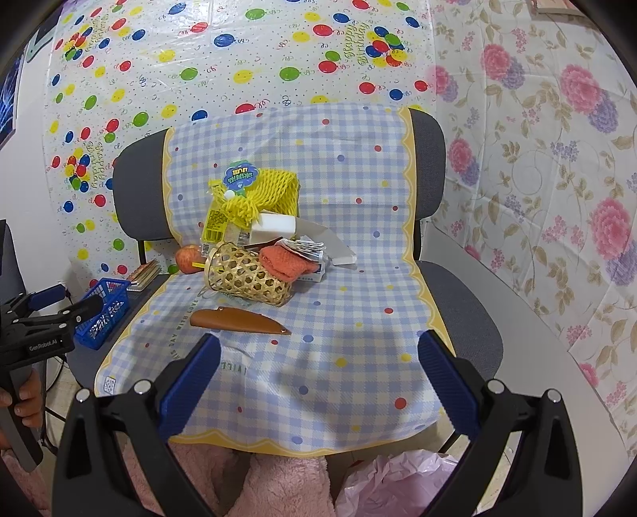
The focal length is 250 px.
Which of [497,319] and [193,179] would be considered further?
[497,319]

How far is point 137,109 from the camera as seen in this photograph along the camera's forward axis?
428 millimetres

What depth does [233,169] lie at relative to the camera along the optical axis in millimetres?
375

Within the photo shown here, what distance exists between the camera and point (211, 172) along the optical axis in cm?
46.5

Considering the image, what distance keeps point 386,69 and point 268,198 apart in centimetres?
55.6

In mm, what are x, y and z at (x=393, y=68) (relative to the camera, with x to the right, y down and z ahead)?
(224, -589, 519)

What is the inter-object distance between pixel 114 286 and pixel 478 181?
95.3 cm

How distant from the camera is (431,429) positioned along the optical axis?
0.571m

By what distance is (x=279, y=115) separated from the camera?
450 mm

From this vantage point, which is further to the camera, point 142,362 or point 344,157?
point 344,157

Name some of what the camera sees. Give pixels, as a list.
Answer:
- pink bag (398, 485)

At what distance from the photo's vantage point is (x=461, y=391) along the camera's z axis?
0.066 meters

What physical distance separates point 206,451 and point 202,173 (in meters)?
0.549

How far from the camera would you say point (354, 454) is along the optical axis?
48.8 centimetres

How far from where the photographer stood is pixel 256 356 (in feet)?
1.008

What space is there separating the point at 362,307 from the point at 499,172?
492 mm

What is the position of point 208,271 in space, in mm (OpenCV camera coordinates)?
(-178, 4, 370)

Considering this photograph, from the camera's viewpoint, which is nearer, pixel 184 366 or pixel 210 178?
pixel 184 366
